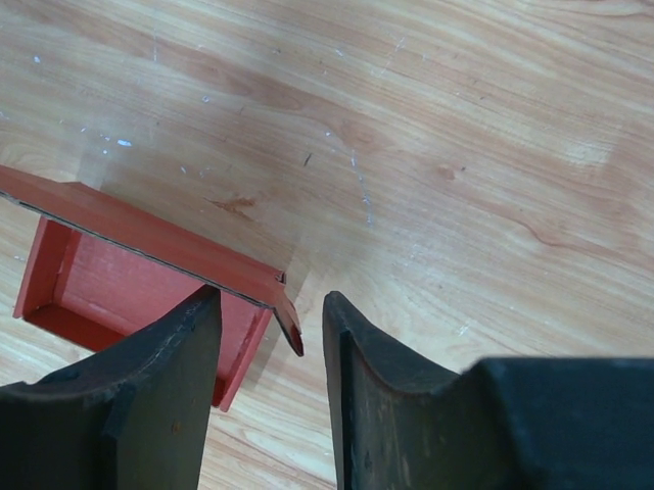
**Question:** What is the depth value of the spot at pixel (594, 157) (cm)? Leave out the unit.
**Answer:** 22.3

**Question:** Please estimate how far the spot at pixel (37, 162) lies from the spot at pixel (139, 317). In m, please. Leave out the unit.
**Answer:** 0.111

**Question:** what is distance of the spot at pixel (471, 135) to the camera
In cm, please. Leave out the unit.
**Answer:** 22.5

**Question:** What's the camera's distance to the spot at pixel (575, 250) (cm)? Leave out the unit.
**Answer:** 23.1

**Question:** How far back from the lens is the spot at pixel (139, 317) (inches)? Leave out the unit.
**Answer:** 10.0

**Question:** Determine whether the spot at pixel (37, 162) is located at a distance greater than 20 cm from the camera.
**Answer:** Yes.

